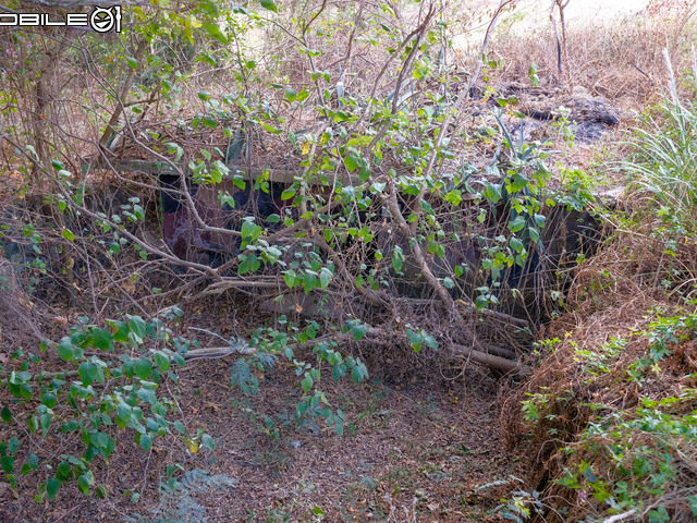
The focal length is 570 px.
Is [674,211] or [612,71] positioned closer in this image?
[674,211]

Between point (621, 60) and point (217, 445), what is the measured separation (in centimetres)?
567

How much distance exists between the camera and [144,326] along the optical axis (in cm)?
231

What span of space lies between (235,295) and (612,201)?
3.03m

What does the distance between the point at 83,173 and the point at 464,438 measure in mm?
3095

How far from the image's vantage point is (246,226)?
2634mm

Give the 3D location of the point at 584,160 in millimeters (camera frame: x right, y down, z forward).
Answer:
(1937, -827, 4690)

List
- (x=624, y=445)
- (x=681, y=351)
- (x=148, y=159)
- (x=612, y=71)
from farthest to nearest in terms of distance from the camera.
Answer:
1. (x=612, y=71)
2. (x=148, y=159)
3. (x=681, y=351)
4. (x=624, y=445)

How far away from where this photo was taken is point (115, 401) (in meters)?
2.36

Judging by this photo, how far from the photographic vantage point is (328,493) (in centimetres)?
336

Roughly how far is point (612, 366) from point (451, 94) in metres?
2.38

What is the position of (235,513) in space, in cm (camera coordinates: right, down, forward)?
(-63, 140, 320)

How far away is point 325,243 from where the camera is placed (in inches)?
146

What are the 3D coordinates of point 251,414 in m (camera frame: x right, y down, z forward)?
(-0.67, 1.05, 3.94)

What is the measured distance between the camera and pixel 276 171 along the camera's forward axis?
448cm

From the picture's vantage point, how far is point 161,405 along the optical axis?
2676mm

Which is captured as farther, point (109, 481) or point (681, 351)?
point (109, 481)

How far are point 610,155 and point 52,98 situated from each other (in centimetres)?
416

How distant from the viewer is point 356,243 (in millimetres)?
3755

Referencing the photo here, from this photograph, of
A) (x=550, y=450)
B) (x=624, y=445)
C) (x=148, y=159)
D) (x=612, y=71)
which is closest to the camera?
(x=624, y=445)

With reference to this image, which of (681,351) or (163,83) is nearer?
(681,351)

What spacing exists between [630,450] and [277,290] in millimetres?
2792

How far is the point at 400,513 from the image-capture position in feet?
10.2
